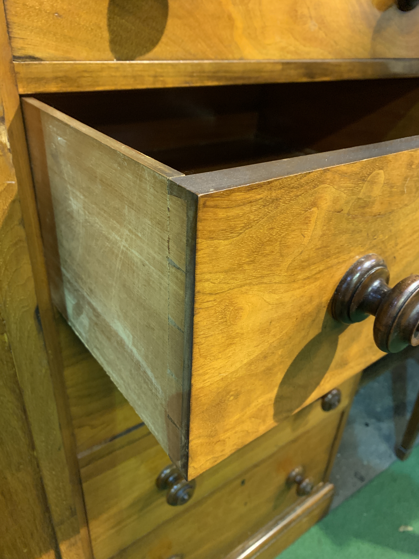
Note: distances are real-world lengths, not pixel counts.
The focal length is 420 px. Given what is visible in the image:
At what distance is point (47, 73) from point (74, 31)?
0.14 feet

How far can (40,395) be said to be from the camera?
1.62ft

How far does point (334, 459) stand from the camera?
1.09 meters

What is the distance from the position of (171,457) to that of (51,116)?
11.2 inches

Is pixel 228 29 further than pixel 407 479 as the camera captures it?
No

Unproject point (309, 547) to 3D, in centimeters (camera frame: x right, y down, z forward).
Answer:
(25, 66, 102)

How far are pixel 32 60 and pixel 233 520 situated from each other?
2.83ft

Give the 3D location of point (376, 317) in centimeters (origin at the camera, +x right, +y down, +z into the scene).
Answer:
(14, 3, 34)

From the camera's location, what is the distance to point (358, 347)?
43 cm

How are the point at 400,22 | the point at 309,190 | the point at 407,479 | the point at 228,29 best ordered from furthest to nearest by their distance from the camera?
the point at 407,479, the point at 400,22, the point at 228,29, the point at 309,190

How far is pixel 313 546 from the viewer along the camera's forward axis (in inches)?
40.3

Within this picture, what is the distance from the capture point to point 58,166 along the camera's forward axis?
353mm

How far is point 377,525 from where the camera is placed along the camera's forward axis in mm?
1073

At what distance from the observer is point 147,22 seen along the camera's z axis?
37 centimetres

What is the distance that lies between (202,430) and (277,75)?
1.23ft

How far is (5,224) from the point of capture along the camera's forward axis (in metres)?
0.39

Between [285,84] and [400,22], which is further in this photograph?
[285,84]

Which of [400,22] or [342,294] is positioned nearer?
[342,294]

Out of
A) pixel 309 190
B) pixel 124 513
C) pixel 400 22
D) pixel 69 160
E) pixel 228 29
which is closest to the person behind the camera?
pixel 309 190

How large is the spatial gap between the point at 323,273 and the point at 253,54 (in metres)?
0.26

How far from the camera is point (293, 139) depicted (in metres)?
0.71

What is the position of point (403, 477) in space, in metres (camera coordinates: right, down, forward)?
(0.56, 0.57, 1.20)

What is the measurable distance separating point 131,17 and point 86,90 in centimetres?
7
